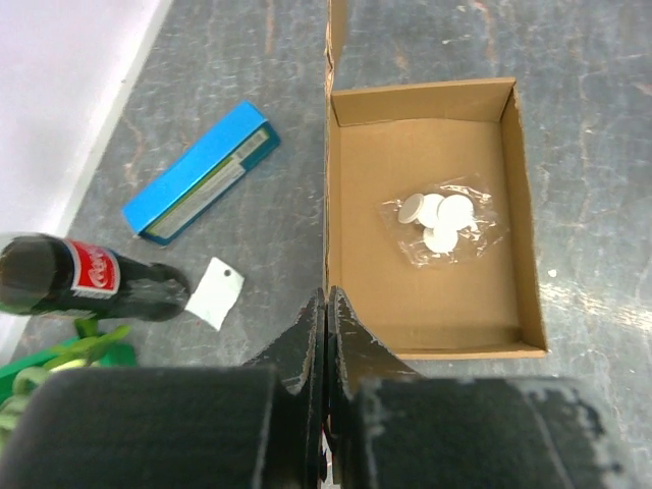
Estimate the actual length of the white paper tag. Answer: 6.5 centimeters
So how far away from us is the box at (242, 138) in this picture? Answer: 42.5 centimeters
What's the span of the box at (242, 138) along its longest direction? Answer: 18.2 centimeters
